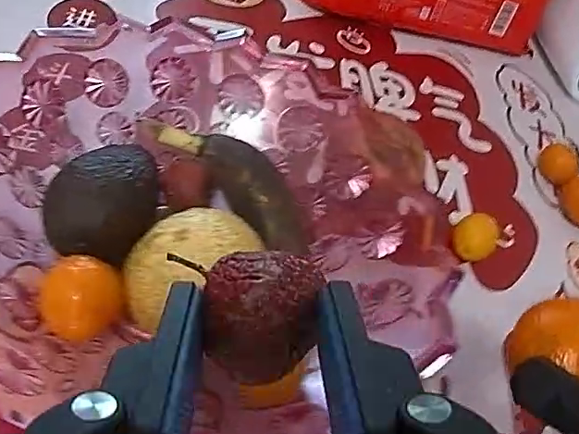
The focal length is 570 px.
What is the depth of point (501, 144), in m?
0.483
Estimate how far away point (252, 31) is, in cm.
49.1
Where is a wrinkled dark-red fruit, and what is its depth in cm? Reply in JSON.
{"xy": [264, 306], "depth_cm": 11.8}
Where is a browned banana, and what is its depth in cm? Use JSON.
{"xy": [254, 192], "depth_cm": 31.0}
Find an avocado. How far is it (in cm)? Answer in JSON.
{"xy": [102, 196], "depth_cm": 26.4}
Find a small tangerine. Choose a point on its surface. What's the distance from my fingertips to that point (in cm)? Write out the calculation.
Where the fingertips would meet: pixel (250, 305), depth ≈ 13.1 cm
Small tangerine: pixel (82, 296), depth ≈ 23.2 cm
Forward = object depth − fingertip depth = 23.2 − 13.1 = 10.1 cm
Right of the fingertips ≈ -7.2 cm
Down from the fingertips ≈ 2.5 cm
Straight-line distance = √(forward² + right² + down²) = √(10.1² + (-7.2)² + 2.5²) = 12.7 cm
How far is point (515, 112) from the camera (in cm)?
53.1
